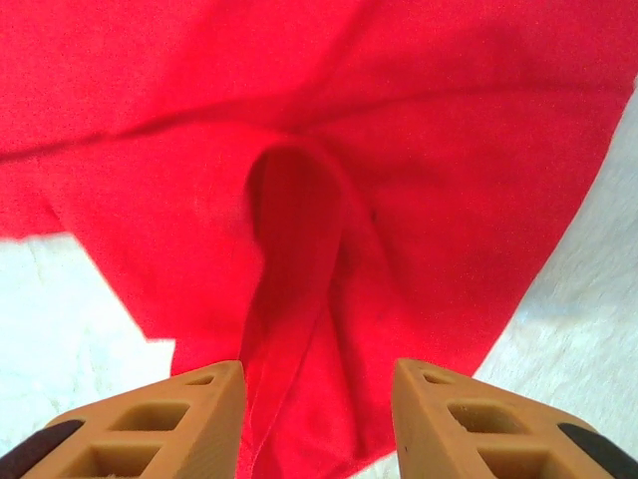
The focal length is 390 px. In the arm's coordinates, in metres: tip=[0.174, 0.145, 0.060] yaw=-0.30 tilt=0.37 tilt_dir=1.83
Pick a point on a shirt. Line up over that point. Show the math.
Shirt: at (399, 150)
Spot straight below the gripper: (346, 313)
Error right in the picture ≈ 0.016 m
Error up in the picture ≈ 0.056 m
Picture right, in the arm's axes = (cos(yaw), sin(yaw)) = (cos(-0.30), sin(-0.30)) = (0.955, -0.296)
Picture up, in the arm's axes = (-sin(yaw), cos(yaw)) = (0.296, 0.955)
Move = error right * picture right + error up * picture up = 0.016 * (0.955, -0.296) + 0.056 * (0.296, 0.955) = (0.032, 0.049) m
New position = tip + move = (0.174, 0.145) + (0.032, 0.049) = (0.206, 0.194) m
Length of the move = sqrt(0.032^2 + 0.049^2) = 0.059 m
Lined up already (within 0.02 m)? 0.059 >= 0.02, so no
